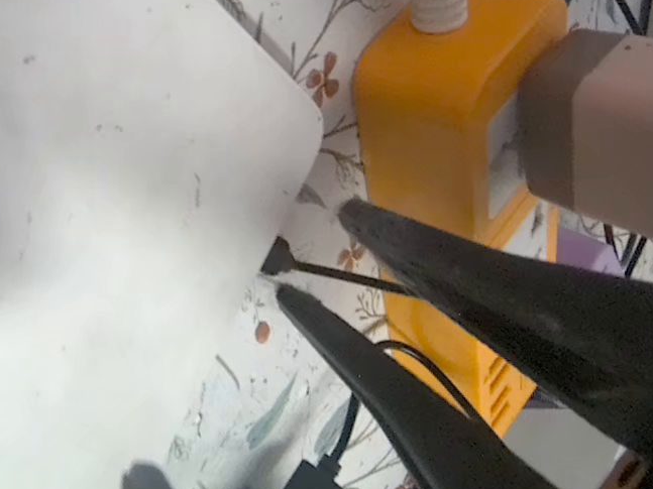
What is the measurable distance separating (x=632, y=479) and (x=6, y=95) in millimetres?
140

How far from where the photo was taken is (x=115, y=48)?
0.338ft

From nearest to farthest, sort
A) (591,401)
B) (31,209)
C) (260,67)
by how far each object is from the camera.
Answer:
(31,209), (260,67), (591,401)

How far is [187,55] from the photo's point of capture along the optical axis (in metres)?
0.117

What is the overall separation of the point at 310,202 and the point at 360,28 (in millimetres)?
42

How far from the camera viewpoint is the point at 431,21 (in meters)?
0.190

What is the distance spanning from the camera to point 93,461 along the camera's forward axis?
13.4 centimetres

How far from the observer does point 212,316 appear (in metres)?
0.149

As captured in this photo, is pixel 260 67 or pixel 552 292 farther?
pixel 552 292

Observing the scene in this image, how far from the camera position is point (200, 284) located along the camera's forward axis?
142mm

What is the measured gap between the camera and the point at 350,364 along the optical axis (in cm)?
16.0

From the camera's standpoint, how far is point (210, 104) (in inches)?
4.95

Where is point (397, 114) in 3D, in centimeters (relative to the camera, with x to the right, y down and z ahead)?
(1.7, -3.2, 19.2)

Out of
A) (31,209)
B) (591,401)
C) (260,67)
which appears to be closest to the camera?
(31,209)

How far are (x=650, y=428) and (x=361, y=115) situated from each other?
0.083m

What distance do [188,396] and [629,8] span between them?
0.710 feet

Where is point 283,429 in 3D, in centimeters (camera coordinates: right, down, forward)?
(-1.4, 4.9, 21.3)

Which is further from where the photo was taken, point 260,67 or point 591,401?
point 591,401

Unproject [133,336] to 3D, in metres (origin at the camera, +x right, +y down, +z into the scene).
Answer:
(-0.036, 0.017, 0.130)

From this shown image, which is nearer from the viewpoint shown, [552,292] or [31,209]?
[31,209]

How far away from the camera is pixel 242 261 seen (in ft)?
0.494

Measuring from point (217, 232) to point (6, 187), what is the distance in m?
0.053
